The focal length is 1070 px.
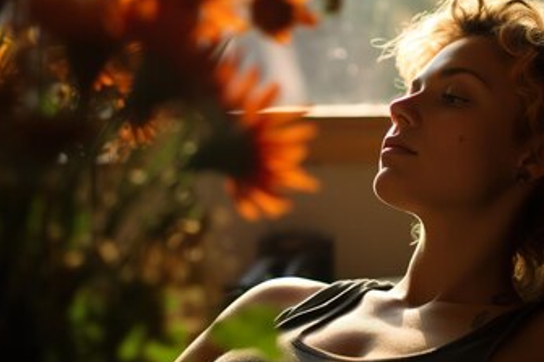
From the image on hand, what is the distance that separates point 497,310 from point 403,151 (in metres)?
0.25

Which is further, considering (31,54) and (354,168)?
(354,168)

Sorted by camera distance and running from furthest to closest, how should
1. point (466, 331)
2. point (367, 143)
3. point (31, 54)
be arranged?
point (367, 143) > point (466, 331) > point (31, 54)

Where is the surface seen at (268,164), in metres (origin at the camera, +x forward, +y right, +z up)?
(0.63, 0.00, 0.01)

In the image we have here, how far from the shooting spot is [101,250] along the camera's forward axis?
594 millimetres

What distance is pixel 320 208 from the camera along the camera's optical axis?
2509 millimetres

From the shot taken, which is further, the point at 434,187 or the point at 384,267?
the point at 384,267

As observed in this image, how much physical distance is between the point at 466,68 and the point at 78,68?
0.99 meters

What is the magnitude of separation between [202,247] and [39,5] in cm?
17

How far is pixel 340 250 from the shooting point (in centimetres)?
250

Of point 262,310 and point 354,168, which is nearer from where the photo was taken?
point 262,310

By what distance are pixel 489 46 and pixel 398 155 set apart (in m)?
0.23

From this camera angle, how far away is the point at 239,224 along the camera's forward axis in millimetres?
2518

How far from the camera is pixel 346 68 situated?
2648mm

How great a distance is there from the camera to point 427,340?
1.38 meters

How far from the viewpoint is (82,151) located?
0.63 metres

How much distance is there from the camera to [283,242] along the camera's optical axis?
8.04 feet

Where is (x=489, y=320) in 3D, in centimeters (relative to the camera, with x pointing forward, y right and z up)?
(137, 28, -18)

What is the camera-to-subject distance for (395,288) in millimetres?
1593

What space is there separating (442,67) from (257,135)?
95 cm

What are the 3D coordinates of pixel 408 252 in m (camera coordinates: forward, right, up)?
(2.50, 0.32, -0.17)

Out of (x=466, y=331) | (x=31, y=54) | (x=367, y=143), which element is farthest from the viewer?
(x=367, y=143)

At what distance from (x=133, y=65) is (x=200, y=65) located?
0.18ft
